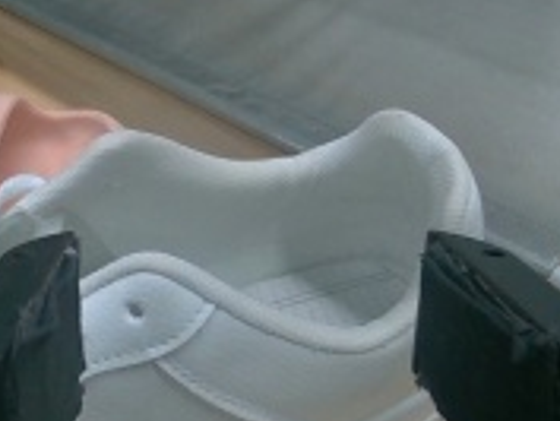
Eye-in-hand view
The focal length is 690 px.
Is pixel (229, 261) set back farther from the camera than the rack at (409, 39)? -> no
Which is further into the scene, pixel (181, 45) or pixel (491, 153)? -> pixel (181, 45)
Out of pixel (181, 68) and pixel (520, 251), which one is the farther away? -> pixel (181, 68)
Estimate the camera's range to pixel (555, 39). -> 16.3 inches
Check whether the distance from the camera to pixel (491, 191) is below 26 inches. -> yes
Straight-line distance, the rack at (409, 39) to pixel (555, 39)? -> 3.1 inches
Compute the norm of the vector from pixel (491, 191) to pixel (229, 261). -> 5.7 inches
